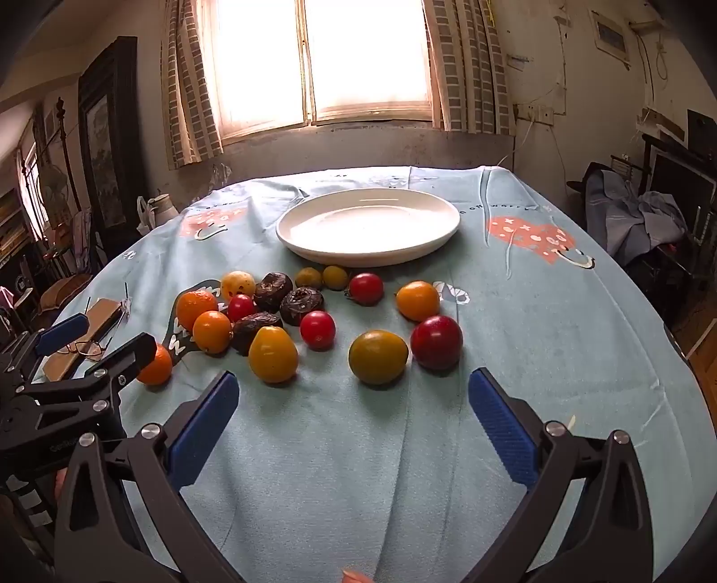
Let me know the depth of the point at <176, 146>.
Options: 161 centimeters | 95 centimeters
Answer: 95 centimeters
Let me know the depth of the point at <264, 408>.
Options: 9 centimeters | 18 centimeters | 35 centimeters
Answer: 18 centimeters
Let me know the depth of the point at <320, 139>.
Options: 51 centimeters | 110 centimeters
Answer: 110 centimeters
